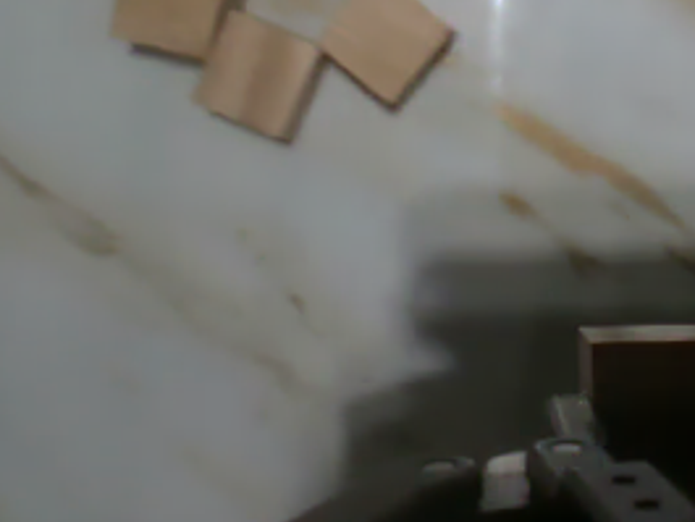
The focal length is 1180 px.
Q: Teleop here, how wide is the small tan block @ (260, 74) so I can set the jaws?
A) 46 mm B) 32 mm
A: B
